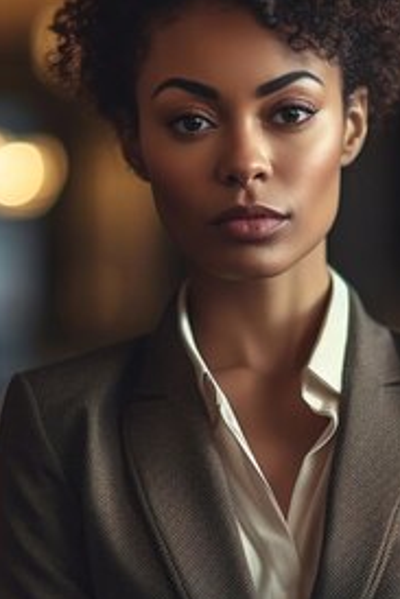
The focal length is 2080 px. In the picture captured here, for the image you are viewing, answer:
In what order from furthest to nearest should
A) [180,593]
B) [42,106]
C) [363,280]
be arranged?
1. [42,106]
2. [363,280]
3. [180,593]

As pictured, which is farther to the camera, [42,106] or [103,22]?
[42,106]

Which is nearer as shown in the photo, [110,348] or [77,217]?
[110,348]

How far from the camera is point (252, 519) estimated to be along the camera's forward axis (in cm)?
159

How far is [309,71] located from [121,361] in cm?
28

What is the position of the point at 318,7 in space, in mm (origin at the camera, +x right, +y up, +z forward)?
(89, 220, 1581)

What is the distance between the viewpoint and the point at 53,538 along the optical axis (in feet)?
5.18

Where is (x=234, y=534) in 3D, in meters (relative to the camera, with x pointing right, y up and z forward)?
(0.03, -0.17, 1.54)

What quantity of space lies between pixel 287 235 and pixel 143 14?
0.68 ft

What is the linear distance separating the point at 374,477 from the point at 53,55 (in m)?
0.48

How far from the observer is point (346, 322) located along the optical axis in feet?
5.46

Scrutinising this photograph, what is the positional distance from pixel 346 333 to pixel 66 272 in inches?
323

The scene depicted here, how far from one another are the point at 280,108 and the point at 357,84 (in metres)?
0.12

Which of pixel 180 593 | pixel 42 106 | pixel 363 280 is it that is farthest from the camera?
pixel 42 106

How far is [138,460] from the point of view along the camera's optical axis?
1.60m

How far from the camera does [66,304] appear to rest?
32.2 ft

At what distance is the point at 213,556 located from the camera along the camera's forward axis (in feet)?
5.03

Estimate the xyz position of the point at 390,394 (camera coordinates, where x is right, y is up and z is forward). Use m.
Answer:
(0.15, -0.07, 1.62)

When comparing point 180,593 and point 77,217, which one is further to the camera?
point 77,217

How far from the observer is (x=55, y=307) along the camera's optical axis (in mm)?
9831

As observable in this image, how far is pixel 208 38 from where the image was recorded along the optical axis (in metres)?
1.56

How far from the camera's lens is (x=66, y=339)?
9.74 metres

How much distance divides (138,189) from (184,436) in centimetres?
826
